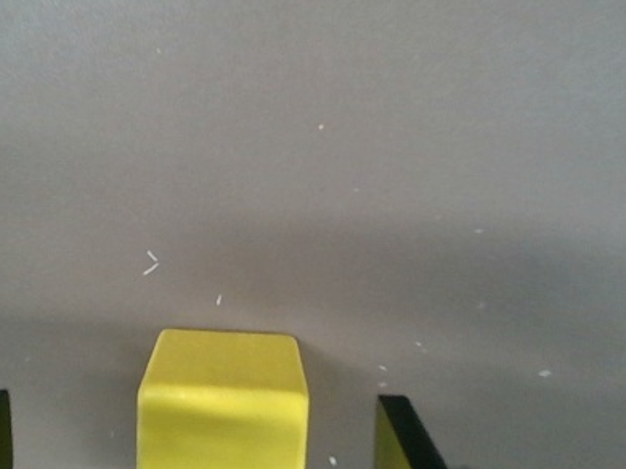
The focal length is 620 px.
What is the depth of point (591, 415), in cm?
22.5
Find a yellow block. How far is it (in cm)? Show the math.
Location: (222, 460)
Edges: (137, 434), (306, 443)
Span in the image = √((306 - 137)² + (443 - 434)²) = 169 px
Physical span ≈ 5.0 cm
Depth = focal length · physical span / span in the image = 620 · 5.0 / 169 = 18.3 cm
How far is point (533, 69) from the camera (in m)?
0.21
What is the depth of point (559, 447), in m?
0.23
